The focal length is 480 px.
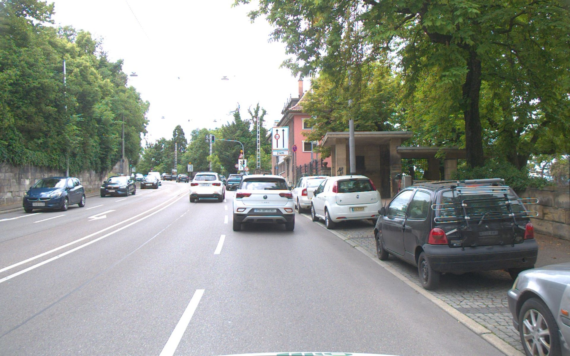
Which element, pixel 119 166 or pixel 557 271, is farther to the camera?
pixel 119 166

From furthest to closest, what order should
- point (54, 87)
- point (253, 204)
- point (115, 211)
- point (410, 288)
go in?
point (54, 87), point (115, 211), point (253, 204), point (410, 288)

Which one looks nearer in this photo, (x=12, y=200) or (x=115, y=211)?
(x=115, y=211)

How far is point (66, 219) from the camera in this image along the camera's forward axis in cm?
1735

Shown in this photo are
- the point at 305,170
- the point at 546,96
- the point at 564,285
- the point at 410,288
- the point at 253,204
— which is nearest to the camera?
the point at 564,285

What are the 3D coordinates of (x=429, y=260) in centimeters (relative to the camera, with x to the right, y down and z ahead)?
(201, 117, 688)

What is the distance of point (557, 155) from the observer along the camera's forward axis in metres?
24.3

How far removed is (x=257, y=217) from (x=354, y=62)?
6.37 metres

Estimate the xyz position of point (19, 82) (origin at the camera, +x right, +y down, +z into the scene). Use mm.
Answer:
(-13898, -4550, 24642)

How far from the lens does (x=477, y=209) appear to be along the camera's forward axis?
805 centimetres

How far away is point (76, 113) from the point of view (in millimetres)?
34411

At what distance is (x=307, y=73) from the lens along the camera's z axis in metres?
13.1

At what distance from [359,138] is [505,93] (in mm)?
9536

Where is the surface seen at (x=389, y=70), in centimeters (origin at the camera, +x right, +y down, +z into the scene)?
(378, -376, 1807)

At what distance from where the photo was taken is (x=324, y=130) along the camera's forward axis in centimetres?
2933

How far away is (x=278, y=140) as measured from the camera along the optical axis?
34.6m

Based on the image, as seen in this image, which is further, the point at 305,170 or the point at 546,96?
the point at 305,170

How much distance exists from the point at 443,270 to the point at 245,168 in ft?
198

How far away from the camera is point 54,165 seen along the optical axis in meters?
30.1

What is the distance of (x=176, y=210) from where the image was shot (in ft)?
69.4

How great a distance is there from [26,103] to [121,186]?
10547 millimetres

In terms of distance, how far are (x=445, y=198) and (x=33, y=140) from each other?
28.7 metres

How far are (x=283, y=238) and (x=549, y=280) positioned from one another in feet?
28.4
